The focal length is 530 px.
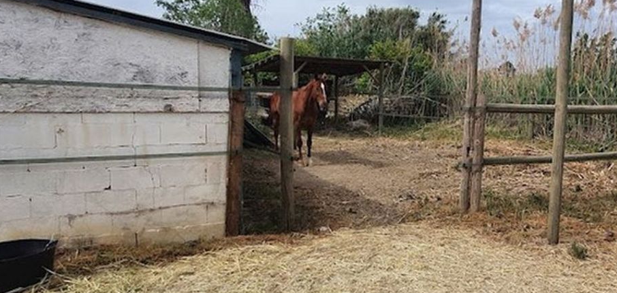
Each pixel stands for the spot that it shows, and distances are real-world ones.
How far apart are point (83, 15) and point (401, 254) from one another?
2.77 m

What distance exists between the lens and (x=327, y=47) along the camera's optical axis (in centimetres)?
2108

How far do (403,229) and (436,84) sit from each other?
34.7 ft

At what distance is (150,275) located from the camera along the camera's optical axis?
3.57 m

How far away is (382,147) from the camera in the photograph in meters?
10.9

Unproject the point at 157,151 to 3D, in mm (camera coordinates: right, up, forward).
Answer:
(-1064, -34, 4264)

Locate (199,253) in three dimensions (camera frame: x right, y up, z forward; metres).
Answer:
(-0.74, -0.77, 4.10)

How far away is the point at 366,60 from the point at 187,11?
15.4 meters

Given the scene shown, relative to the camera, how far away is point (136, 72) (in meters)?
4.19

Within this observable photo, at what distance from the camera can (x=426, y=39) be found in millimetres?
22083

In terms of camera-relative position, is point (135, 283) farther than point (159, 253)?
No

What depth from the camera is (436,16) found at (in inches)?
957

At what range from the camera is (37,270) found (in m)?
3.43

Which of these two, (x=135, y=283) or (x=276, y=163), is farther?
(x=276, y=163)

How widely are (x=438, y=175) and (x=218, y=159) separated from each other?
3869mm

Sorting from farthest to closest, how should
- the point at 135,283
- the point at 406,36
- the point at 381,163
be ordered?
the point at 406,36 > the point at 381,163 > the point at 135,283

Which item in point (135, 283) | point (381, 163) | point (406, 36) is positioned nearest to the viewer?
point (135, 283)

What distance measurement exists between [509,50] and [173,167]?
32.4 feet

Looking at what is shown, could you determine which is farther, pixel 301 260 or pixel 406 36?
pixel 406 36

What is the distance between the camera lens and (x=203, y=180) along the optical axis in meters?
4.42

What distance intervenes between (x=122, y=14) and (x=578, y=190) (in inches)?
198

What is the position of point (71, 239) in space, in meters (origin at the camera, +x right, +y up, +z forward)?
(-1.58, -0.64, 4.12)

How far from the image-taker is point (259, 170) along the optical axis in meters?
8.23
